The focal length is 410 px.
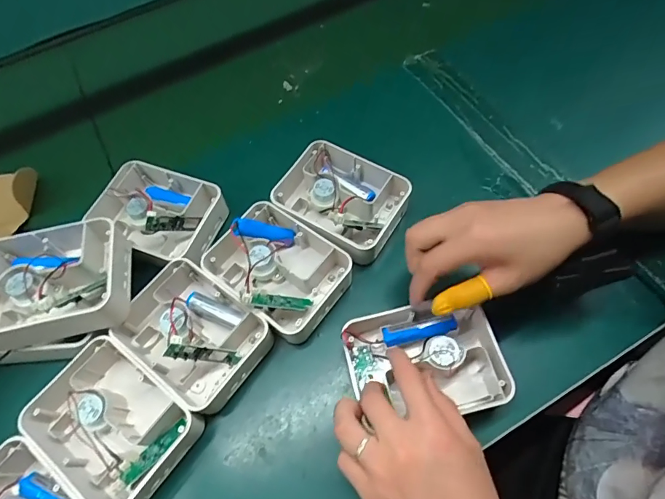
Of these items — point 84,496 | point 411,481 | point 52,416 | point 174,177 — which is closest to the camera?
point 411,481

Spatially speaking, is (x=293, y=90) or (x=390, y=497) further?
(x=293, y=90)

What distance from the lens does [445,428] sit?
284mm

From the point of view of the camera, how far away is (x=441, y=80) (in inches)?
21.74

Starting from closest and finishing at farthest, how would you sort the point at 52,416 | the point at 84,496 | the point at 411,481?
the point at 411,481 → the point at 84,496 → the point at 52,416

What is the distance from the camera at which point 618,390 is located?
363 millimetres

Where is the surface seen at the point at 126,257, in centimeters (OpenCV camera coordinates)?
(-20.2, 0.8, 40.7)

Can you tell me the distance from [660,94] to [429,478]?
60.3 cm

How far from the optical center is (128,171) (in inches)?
18.53

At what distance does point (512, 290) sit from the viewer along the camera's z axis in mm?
324

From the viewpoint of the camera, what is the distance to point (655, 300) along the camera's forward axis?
15.42 inches

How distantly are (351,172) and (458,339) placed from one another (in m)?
0.215

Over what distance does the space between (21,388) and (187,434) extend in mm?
227

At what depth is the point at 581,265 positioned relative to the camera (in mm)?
333

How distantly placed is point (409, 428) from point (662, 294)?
0.971 feet

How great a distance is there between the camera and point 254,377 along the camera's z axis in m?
0.401

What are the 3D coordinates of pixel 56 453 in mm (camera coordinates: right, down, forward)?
(-231, 171, 347)

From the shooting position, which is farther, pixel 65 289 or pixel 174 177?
pixel 174 177

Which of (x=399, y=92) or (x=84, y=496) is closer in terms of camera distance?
(x=84, y=496)

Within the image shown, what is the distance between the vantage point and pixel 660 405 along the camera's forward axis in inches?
13.40

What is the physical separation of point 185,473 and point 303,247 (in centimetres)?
23.8

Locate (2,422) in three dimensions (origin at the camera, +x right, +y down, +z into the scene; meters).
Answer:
(-0.339, 0.177, 0.426)

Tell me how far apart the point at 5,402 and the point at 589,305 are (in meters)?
0.594
